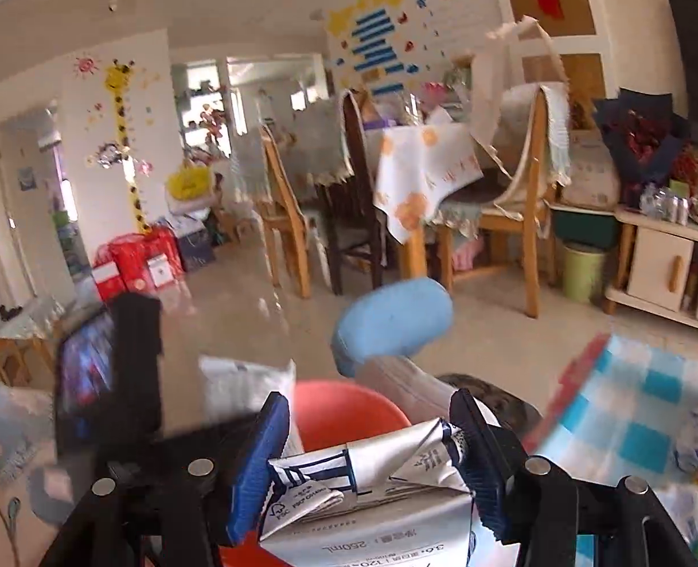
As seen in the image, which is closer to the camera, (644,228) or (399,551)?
(399,551)

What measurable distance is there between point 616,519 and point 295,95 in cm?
502.5

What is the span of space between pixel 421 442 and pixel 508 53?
188.9 centimetres

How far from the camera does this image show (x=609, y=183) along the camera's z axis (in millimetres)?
1111

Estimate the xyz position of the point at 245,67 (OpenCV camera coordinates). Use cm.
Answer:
(-132.3, -273.2, 368.5)

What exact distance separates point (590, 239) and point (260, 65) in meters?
4.262

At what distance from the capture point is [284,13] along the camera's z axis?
294.3 centimetres

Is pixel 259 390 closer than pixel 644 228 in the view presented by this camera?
Yes

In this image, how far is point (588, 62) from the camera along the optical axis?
1063 millimetres

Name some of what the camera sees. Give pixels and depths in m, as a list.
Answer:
- basin (346, 411): 0.331 m
- blue-and-white checked tablecloth (633, 394): 0.290 m
- flattened white-and-blue milk carton (375, 531): 0.084 m
- sachet (246, 388): 0.278 m

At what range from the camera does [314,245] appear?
6.019 ft

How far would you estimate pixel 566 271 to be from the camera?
4.412 ft

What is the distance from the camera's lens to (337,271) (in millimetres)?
1773

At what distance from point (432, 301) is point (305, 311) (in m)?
1.126

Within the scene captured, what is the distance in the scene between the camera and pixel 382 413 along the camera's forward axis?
29.8 cm

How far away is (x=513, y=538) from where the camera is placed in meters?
0.057

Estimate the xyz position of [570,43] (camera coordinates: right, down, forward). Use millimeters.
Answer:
(978, -1128, 1081)

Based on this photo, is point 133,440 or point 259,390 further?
point 259,390
